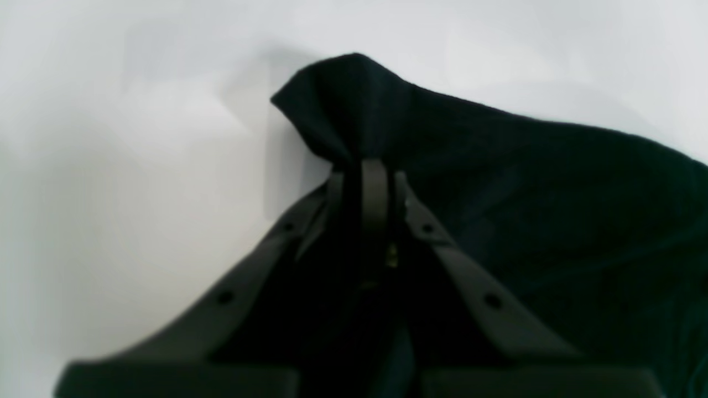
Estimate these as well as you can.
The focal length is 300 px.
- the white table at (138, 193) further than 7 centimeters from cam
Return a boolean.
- true
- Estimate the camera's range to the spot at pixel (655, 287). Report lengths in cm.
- The camera sees the spot at pixel (655, 287) at a depth of 16.1 centimeters.
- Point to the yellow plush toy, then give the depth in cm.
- I can't spot any yellow plush toy.
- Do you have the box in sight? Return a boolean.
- false
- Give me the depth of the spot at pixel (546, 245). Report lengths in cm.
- The distance from the camera to the spot at pixel (546, 245) is 15.5 centimeters.
